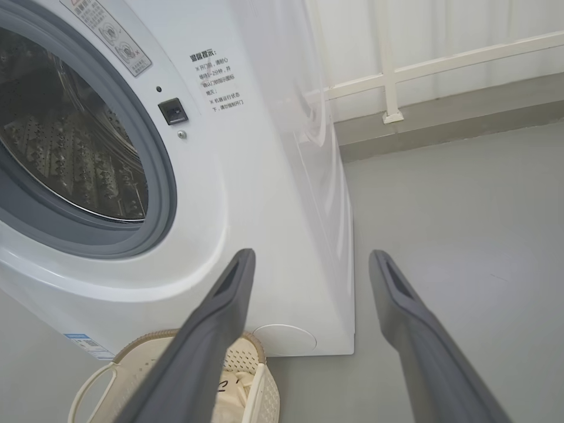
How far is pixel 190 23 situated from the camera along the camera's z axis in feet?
0.747

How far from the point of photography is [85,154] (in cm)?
68.4

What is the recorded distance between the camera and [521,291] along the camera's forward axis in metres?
0.480

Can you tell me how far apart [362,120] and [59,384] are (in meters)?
1.235

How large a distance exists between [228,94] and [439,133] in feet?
3.050

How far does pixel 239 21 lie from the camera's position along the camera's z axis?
0.225 metres

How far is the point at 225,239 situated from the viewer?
35.4 cm

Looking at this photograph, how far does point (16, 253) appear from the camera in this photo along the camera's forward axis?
475 millimetres

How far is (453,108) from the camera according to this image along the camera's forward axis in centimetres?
101.9

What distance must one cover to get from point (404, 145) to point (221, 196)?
87.4 cm

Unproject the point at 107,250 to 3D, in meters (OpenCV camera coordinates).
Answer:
(-0.253, 0.057, 0.432)

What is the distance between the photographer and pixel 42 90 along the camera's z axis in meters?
0.618

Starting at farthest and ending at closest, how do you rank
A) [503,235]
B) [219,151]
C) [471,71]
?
[471,71] → [503,235] → [219,151]

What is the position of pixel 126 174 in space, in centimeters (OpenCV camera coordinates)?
(-37.4, -8.7, 73.2)

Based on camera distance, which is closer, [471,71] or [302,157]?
[302,157]

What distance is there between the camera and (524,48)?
0.893 metres

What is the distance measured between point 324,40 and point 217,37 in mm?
928

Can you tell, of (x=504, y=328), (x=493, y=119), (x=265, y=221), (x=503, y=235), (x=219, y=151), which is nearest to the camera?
(x=219, y=151)

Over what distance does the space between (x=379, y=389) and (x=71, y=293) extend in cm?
52.5

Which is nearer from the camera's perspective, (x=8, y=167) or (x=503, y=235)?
(x=8, y=167)

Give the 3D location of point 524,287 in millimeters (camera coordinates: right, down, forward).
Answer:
(440, 137, 484)

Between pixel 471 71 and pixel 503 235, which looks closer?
pixel 503 235

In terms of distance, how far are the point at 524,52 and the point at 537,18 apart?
9.6cm
